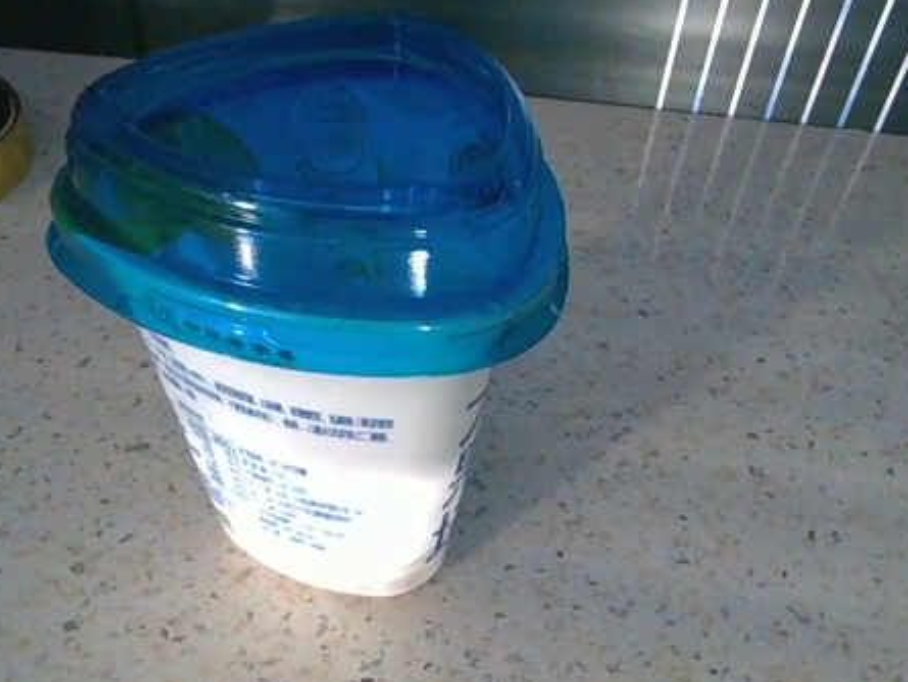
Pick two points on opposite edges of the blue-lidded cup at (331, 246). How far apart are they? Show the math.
Physical size ~ 10.2 cm
Endpoints: (199, 40), (468, 459)
Size in the image = sqrt((468 - 199)**2 + (459 - 40)**2) = 498 px
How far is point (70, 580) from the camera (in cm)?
20.5
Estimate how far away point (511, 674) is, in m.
0.19
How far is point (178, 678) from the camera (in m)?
0.19
